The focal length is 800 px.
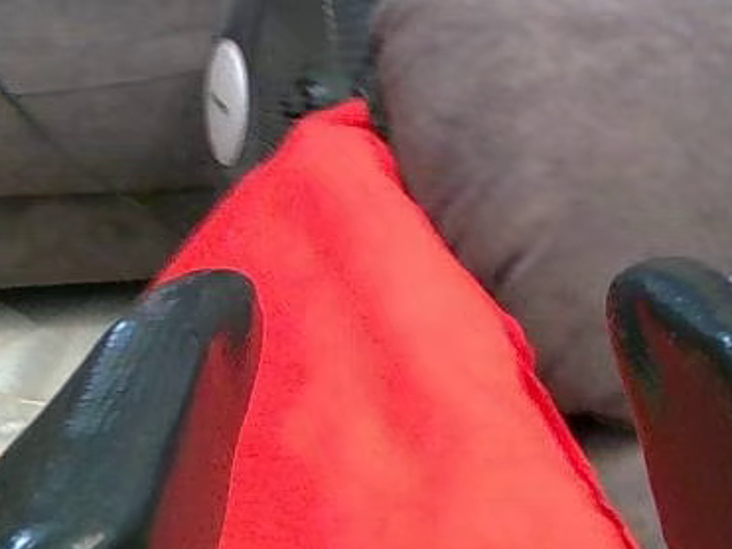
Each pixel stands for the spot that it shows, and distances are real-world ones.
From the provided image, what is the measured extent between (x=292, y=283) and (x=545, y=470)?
125mm

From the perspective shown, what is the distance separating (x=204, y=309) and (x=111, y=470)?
2.6cm

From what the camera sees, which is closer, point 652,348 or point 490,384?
point 652,348

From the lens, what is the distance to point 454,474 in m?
0.23

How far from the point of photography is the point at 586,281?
0.29 m

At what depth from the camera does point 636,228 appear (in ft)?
0.98

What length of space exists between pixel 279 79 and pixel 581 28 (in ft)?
1.08

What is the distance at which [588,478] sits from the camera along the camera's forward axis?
239 millimetres

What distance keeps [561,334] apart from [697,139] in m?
0.10

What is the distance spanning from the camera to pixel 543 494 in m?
0.23

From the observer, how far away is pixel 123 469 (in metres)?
0.06

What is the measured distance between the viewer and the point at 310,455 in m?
0.25

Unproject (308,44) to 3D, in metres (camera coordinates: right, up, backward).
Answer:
(-0.044, 0.178, -0.605)

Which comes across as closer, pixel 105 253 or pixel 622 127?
pixel 622 127

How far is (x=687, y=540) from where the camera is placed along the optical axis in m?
0.09

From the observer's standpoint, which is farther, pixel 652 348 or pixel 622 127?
pixel 622 127

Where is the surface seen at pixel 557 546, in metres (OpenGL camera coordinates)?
(0.051, -0.072, -0.216)

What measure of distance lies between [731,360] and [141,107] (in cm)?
80.1

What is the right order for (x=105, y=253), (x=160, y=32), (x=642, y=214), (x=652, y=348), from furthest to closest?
(x=105, y=253), (x=160, y=32), (x=642, y=214), (x=652, y=348)

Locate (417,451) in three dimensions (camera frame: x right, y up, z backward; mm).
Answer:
(15, -52, -241)

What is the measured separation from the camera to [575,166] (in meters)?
0.30

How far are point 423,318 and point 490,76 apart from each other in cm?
11.5

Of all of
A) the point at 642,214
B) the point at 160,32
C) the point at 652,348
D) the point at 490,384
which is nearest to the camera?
the point at 652,348
